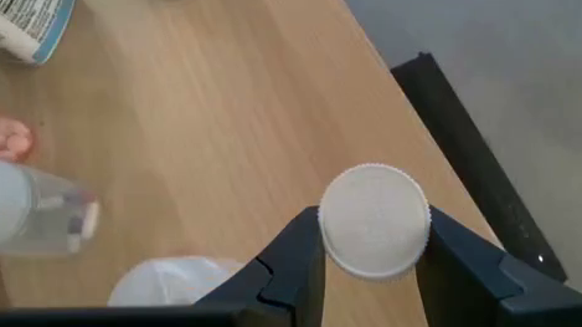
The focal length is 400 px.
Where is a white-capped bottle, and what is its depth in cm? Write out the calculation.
Pixel: (375, 218)
Edges: (374, 163), (374, 279)
Apparent size = 279 − 163 = 116 px
Real size ≈ 2.6 cm
Depth = focal length × real size / apparent size = 400 × 2.6 / 116 = 9.0 cm
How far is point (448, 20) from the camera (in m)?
1.30
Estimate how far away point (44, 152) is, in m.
0.19
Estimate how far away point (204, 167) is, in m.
0.18
